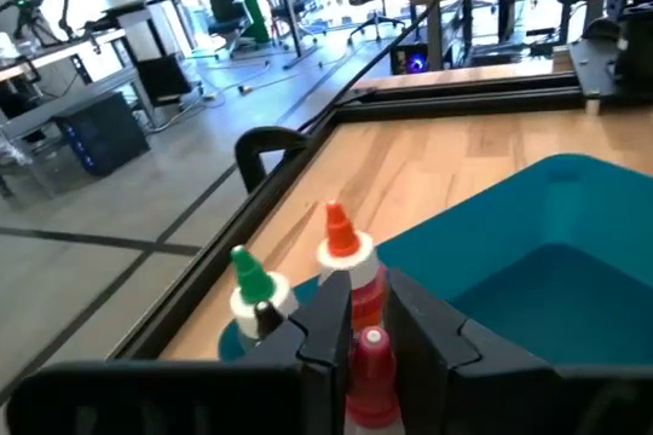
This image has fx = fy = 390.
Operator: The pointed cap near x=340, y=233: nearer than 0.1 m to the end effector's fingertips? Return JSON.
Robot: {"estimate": true}
